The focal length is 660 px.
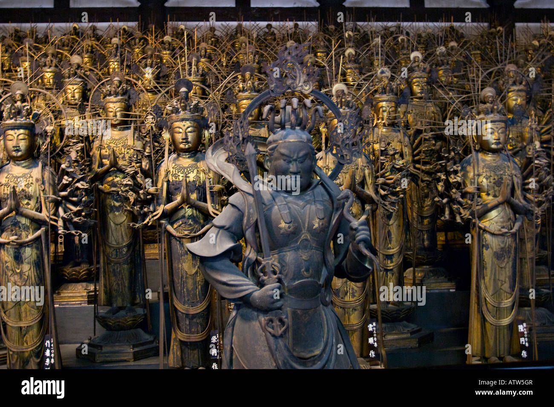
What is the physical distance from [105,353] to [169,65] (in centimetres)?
422

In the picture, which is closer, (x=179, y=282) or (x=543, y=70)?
(x=179, y=282)

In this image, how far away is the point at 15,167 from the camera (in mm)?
5434

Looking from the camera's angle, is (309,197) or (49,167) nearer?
(309,197)

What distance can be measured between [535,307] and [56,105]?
210 inches

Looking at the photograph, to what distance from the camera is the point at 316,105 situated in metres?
3.83

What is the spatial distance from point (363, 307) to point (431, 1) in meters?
6.29

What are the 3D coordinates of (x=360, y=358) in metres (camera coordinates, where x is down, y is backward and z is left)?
(1.37, -5.78, -0.73)

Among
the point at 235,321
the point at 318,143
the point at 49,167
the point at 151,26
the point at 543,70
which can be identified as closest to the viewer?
the point at 235,321

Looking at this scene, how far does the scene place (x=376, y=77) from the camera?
6.65 m

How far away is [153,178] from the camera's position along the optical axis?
5742 mm

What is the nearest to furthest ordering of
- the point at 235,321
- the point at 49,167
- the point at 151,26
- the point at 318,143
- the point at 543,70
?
1. the point at 235,321
2. the point at 49,167
3. the point at 318,143
4. the point at 543,70
5. the point at 151,26

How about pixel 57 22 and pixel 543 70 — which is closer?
pixel 543 70

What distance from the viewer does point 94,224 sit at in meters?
6.57

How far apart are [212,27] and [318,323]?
22.3 ft

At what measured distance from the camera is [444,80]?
743cm

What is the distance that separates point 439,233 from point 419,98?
1832 millimetres

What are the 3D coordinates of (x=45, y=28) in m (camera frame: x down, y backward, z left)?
(-2.67, -10.00, 3.52)

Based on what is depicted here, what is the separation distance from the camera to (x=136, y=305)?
6320 millimetres

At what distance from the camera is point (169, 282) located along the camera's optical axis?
5656 millimetres

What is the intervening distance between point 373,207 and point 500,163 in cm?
115

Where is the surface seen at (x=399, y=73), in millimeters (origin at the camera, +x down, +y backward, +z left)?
(-1516, -7637, -1431)

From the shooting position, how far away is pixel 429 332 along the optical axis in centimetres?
625
